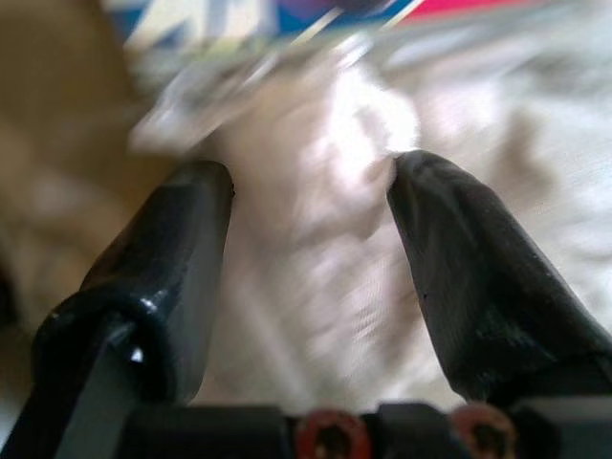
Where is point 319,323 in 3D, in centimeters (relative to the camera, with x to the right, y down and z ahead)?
(0.4, 2.6, 10.0)

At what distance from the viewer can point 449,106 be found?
0.10 metres

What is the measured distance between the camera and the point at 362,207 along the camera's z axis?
0.09 m

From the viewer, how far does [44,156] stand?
0.10 m

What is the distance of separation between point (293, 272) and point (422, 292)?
1.27 inches

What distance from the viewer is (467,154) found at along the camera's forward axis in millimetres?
104

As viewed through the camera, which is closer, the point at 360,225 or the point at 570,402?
the point at 570,402

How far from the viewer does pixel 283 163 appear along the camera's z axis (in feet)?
0.28

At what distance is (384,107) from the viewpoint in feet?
0.31

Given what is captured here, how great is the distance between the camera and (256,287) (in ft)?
0.32

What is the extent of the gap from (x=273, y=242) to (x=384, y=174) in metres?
0.03

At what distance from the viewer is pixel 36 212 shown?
0.10 meters

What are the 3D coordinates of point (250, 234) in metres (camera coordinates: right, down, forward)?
(-0.014, 0.003, 0.096)

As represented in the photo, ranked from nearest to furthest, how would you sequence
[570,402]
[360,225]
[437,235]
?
[570,402] → [437,235] → [360,225]

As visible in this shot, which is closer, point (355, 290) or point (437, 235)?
point (437, 235)

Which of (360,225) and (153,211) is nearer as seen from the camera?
(153,211)

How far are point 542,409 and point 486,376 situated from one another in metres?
0.01

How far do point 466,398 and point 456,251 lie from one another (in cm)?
2.6

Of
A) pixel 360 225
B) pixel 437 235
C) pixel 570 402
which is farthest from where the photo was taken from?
pixel 360 225

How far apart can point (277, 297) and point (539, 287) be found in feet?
0.20

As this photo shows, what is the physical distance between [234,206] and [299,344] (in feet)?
0.13

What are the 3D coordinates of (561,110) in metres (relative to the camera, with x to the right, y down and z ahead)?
(0.073, -0.032, 0.107)

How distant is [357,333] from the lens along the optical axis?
0.10m
